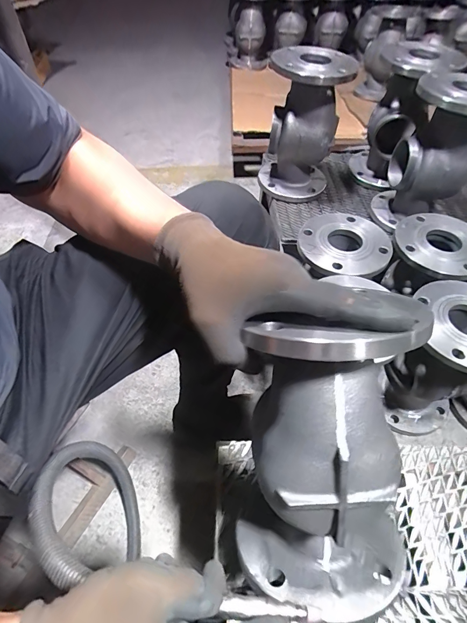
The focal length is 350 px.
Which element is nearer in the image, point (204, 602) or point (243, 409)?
point (204, 602)

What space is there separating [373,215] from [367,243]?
0.194 m

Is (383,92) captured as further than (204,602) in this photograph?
Yes

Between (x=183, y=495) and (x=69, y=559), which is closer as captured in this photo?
(x=69, y=559)

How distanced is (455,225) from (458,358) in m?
0.327

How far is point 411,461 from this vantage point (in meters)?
0.494

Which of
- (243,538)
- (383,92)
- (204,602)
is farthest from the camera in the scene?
(383,92)

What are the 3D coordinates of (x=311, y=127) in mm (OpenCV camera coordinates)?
(167, -397, 747)

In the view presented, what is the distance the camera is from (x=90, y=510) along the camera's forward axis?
627 millimetres

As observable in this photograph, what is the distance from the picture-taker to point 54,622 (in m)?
0.217

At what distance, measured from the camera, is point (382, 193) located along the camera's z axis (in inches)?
34.63

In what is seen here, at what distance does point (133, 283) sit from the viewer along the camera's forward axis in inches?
15.31

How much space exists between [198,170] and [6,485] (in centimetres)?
118.3

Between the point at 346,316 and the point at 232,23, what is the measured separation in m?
2.104

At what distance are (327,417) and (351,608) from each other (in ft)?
0.604

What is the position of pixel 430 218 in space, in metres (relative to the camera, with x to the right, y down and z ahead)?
(0.412, -0.195, 0.728)

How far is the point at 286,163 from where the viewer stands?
34.04 inches

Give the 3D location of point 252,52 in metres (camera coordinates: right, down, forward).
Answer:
(0.087, -1.174, 1.575)

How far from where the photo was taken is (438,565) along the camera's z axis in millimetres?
426

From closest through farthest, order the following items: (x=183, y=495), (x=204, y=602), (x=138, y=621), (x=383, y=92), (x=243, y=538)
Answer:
(x=138, y=621) < (x=204, y=602) < (x=243, y=538) < (x=183, y=495) < (x=383, y=92)

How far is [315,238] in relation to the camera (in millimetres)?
683

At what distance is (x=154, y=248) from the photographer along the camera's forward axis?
12.01 inches
